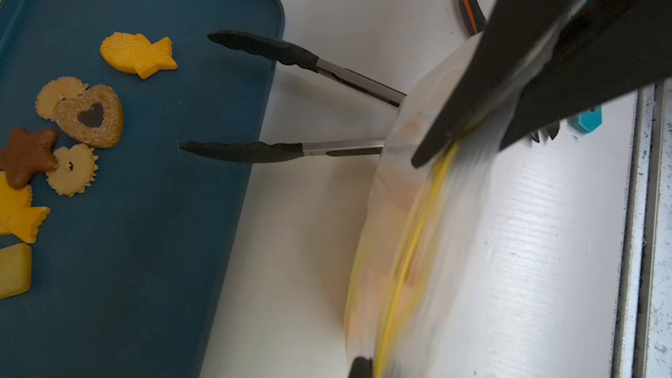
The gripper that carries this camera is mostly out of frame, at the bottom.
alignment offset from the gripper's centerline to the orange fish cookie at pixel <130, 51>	21 centimetres to the left; 5 centimetres up.
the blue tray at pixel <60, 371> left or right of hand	Left.
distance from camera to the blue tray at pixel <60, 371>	25 centimetres.
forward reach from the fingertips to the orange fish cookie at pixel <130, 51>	24 centimetres.
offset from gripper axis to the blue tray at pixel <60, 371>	24 centimetres to the left; 14 centimetres down.
